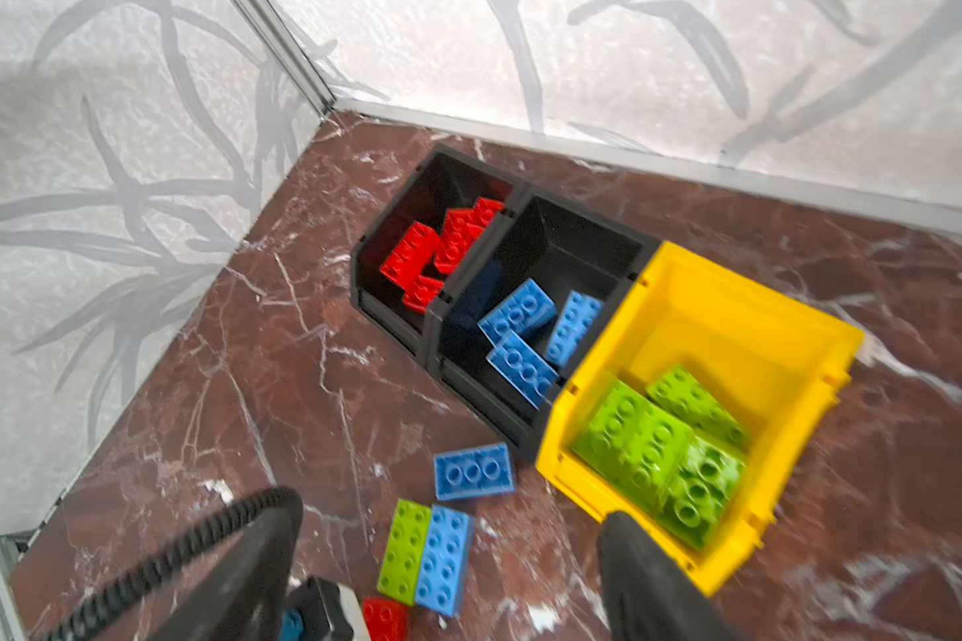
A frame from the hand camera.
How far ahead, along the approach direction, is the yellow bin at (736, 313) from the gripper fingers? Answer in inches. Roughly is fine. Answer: 8
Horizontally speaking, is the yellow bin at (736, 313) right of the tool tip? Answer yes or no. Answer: Yes.
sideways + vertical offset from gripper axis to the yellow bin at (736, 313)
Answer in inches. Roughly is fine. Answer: 8 right; 3 down
